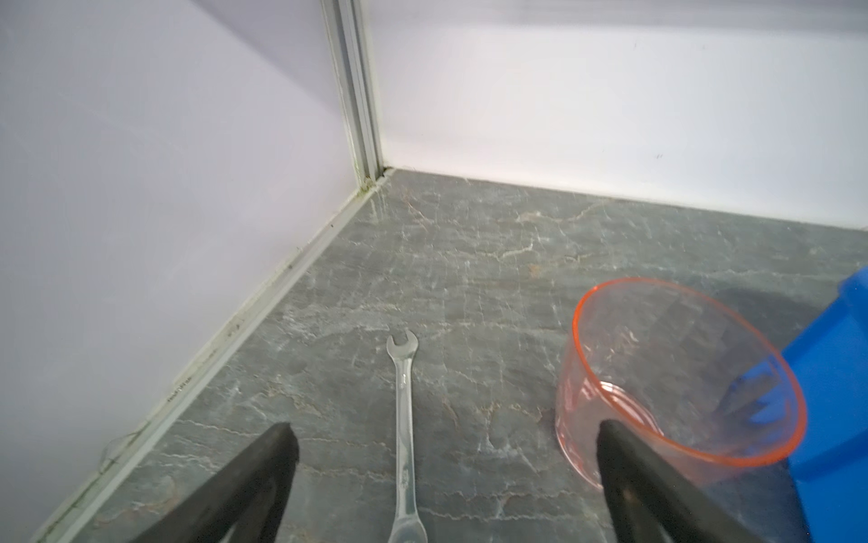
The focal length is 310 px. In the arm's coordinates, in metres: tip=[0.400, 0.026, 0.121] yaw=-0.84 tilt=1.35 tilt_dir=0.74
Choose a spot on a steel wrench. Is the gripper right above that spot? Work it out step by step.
Steel wrench: at (403, 424)
Spot straight below the gripper: (440, 536)
Gap right in the image ≈ -0.024 m
Gap up in the image ≈ 0.054 m
Image right, in the arm's axes = (cos(yaw), sin(yaw)) = (cos(-0.84), sin(-0.84)) = (0.667, -0.745)
Image up, in the arm's axes = (-sin(yaw), cos(yaw)) = (0.745, 0.667)
Move = gap right · image right + gap up · image up = -0.024 · (0.667, -0.745) + 0.054 · (0.745, 0.667) = (0.024, 0.054) m
Target = tip + move = (0.400, 0.026) + (0.024, 0.054) = (0.424, 0.080) m
Length of the move = √(0.024² + 0.054²) = 0.059 m
Lined up (within 0.02 m)? 0.059 ≥ 0.02, so no
